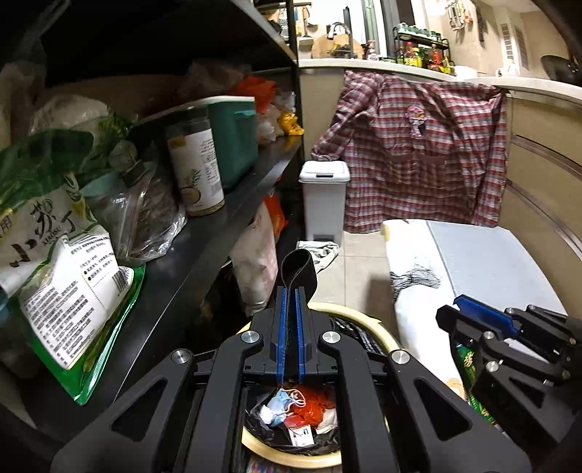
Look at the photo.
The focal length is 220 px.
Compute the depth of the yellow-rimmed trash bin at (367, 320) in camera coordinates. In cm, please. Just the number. 34
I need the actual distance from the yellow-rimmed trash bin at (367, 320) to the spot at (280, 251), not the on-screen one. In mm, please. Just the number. 527
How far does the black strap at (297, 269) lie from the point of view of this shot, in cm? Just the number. 13
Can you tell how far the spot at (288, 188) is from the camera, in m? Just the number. 1.06
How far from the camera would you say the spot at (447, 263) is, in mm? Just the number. 400
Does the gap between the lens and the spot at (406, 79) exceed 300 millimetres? yes
